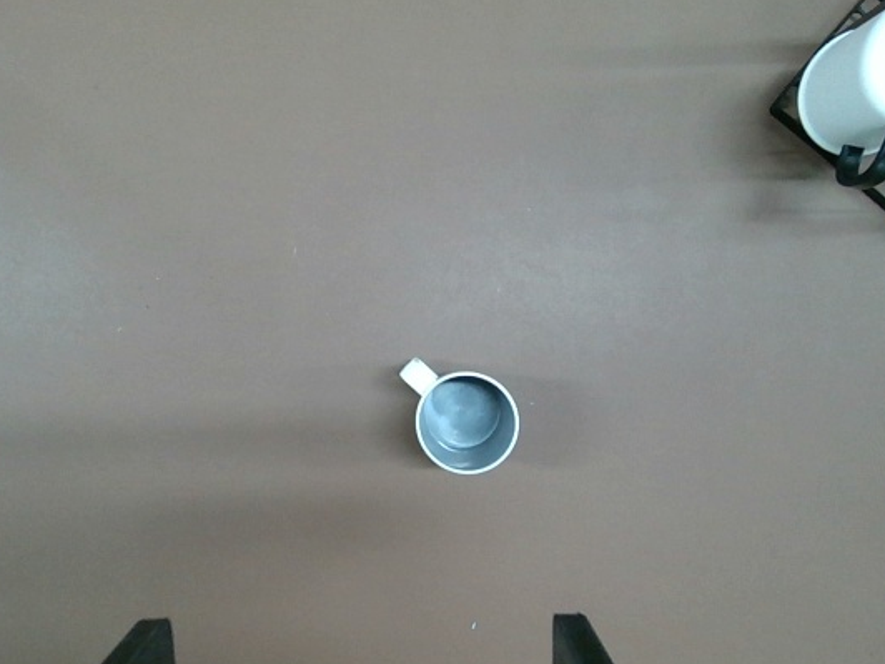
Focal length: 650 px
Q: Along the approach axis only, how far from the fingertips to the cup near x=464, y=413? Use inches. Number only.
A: 16.5
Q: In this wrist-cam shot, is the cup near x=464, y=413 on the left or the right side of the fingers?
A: right
